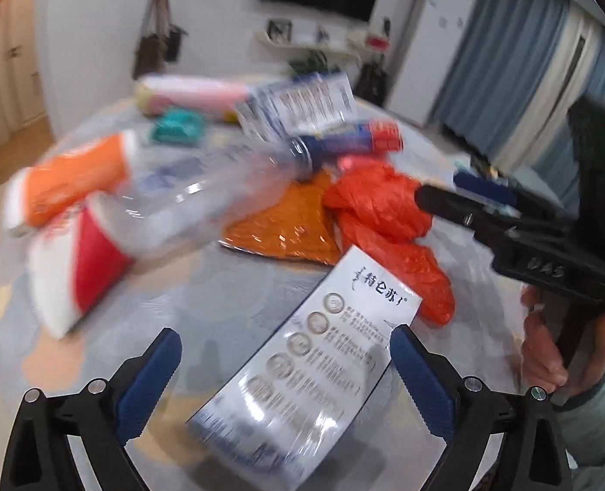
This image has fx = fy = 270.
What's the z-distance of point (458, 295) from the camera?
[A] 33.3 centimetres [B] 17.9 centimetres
[B]
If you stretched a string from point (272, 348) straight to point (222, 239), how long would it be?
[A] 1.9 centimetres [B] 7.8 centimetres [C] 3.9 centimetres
[B]
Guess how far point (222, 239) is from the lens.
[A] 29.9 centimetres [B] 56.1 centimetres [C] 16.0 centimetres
[C]
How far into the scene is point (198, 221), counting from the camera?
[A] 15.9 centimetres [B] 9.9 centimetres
[A]
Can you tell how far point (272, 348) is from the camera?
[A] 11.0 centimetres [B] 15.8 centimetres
[A]
